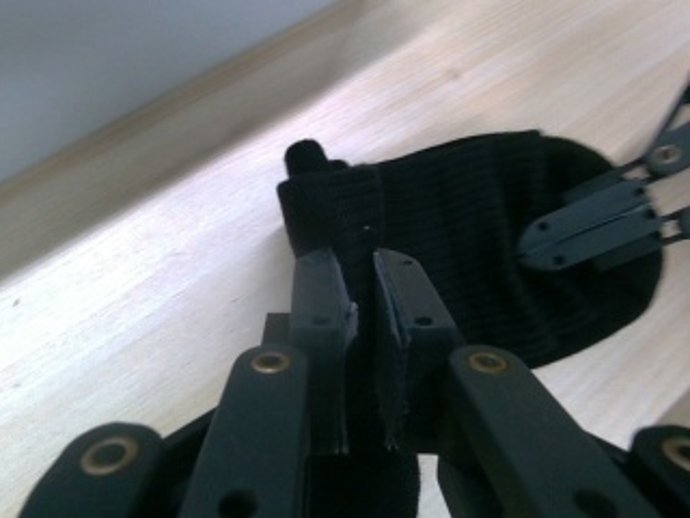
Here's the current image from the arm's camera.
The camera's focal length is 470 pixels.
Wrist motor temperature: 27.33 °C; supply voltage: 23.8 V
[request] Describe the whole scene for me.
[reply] A dark ribbed knit item lies on a pale wood-grain surface. A dark gripper reaches in from the bottom of the photo, and a second one touches the fabric from the right. A plain grey area fills the upper left corner.
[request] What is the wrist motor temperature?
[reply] The wrist motor temperature is 27.33 °C.
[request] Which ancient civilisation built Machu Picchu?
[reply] Machu Picchu was built by the Inca.
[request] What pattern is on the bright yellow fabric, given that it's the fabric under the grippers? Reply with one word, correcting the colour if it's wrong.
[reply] Black
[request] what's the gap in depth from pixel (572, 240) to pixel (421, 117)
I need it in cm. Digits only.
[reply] 3.7
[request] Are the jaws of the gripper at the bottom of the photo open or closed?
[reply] The jaws are slightly open, with a narrow gap between them.
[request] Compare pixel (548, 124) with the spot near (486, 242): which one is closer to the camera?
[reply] spot near (486, 242)
